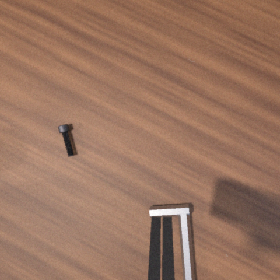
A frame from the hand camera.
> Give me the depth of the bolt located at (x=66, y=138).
217 mm
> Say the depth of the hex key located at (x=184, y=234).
203 mm
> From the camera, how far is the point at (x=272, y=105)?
200 mm
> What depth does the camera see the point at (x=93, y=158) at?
219 mm
